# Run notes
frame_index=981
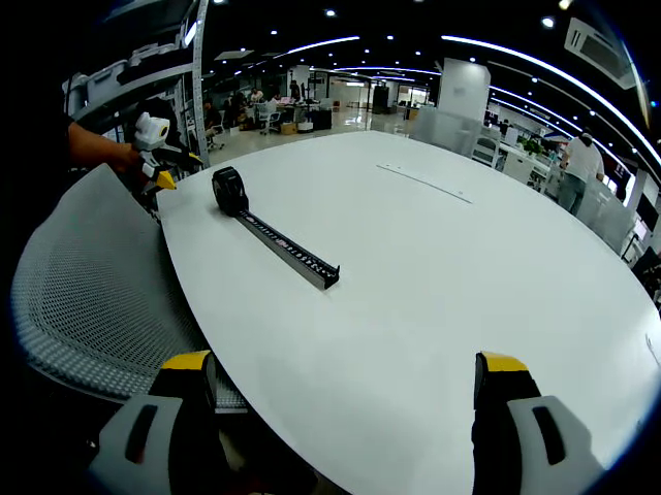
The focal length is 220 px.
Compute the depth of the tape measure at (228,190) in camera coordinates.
About 13.8 inches from the camera.
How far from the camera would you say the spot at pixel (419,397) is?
I'd estimate 6.5 inches.
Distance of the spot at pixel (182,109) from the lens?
Roughly 41.0 inches from the viewpoint.
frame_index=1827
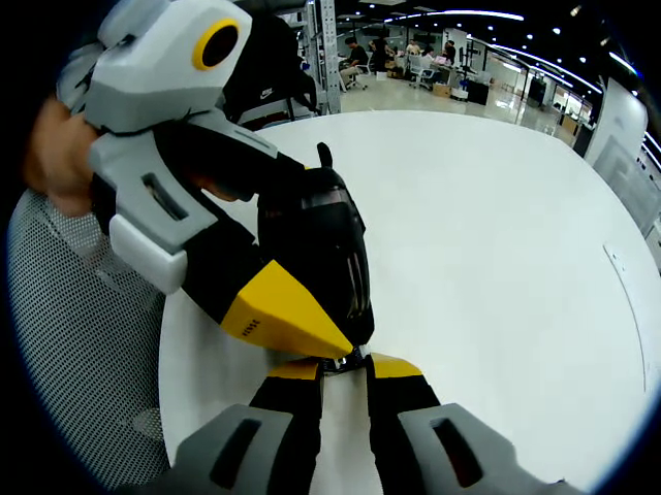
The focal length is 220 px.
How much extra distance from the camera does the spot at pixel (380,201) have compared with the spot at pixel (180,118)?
Close to 5.3 inches.
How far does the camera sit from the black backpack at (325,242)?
It's about 3.2 inches away.
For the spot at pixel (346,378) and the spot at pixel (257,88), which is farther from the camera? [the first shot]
I'd go with the spot at pixel (257,88).
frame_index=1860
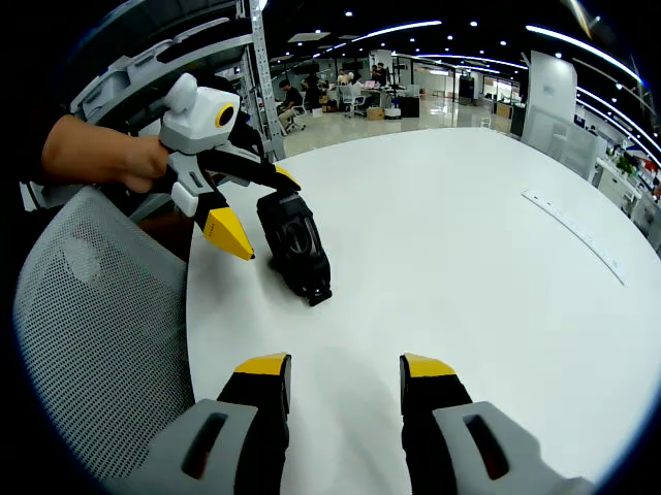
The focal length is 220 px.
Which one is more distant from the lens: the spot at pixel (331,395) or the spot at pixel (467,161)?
I think the spot at pixel (467,161).
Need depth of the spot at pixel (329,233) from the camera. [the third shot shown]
11.0 inches or so.
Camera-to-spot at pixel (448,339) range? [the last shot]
6.4 inches, roughly.
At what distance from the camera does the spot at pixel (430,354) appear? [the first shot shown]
It's 7.9 inches away.
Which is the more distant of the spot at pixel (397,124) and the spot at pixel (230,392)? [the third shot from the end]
That would be the spot at pixel (397,124).
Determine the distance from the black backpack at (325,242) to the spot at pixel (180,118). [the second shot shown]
I'd say 4.0 inches.
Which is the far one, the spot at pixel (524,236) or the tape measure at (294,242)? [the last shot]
That's the spot at pixel (524,236).
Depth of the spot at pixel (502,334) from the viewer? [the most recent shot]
Approximately 6.0 inches.
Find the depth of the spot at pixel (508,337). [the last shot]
That's 5.9 inches.
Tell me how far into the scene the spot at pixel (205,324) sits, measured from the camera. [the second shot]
It's 5.5 inches away.
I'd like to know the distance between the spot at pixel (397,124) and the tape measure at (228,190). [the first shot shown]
Estimated: 237.4 inches.
